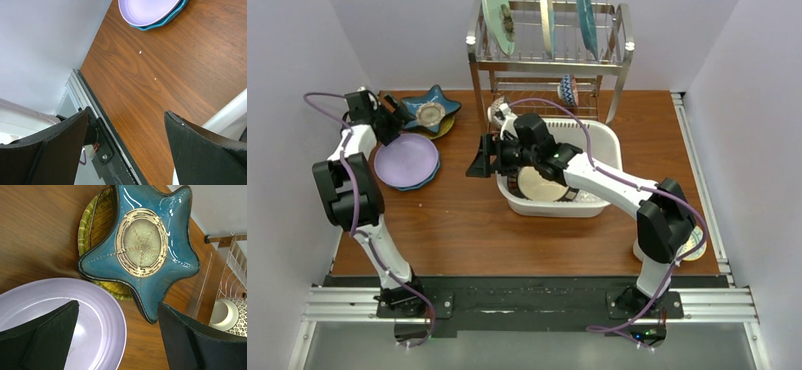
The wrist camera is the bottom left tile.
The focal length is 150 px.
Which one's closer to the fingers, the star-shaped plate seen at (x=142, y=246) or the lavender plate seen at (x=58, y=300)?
The lavender plate.

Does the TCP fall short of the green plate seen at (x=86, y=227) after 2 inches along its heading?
Yes.

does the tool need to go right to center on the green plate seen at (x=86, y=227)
No.

